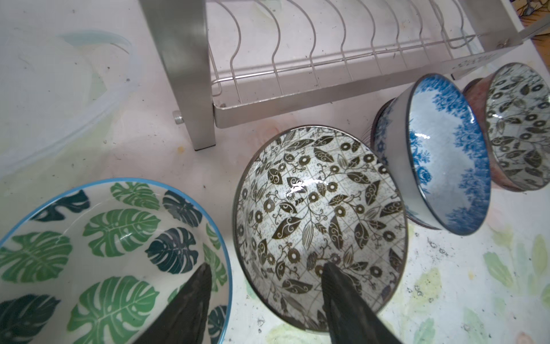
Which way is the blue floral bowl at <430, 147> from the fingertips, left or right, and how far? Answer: Right 17.1 cm
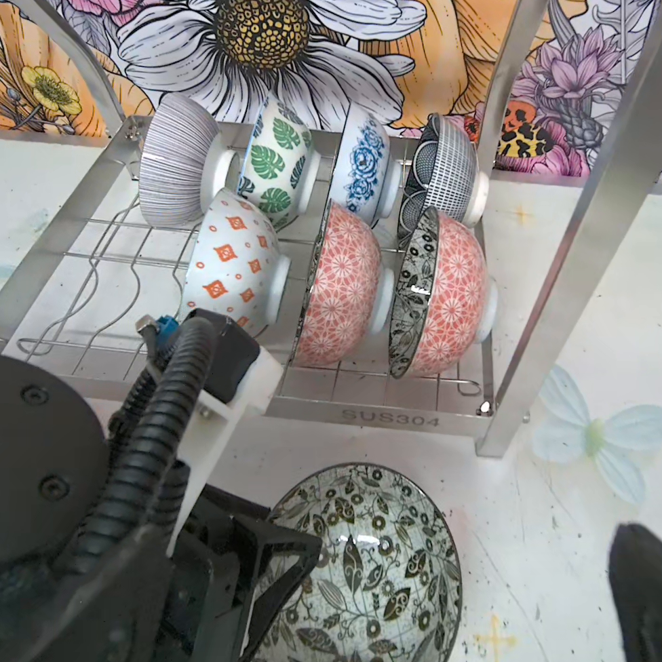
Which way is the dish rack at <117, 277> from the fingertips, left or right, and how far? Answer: Left 25.4 cm
